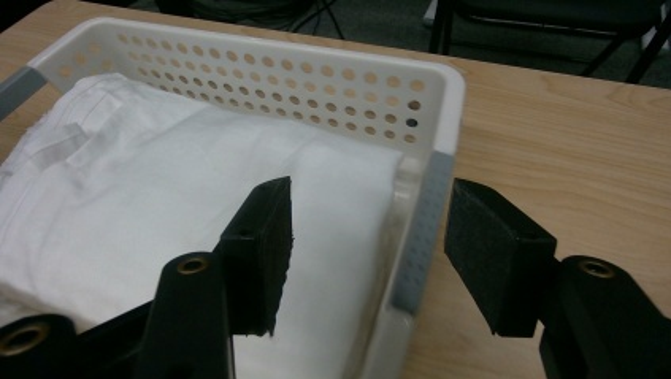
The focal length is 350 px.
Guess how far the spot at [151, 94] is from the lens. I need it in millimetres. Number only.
241
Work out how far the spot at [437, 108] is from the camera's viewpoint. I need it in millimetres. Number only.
214
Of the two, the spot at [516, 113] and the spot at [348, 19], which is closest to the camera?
spot at [516, 113]
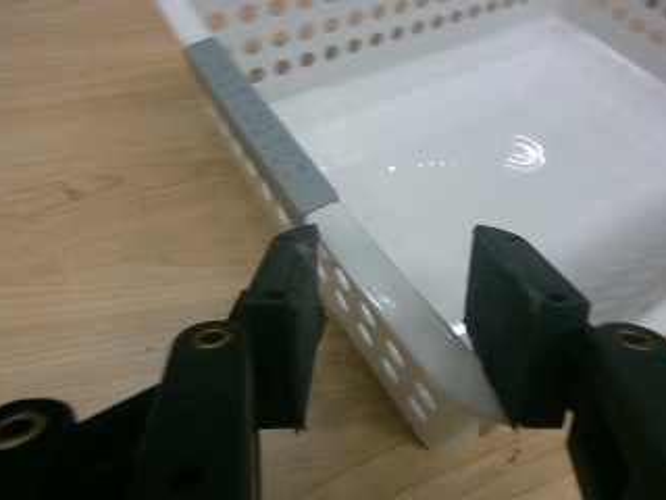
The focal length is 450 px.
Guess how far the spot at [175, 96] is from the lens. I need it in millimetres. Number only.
256
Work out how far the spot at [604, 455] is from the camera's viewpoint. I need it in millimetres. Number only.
63
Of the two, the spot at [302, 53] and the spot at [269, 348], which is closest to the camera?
spot at [269, 348]
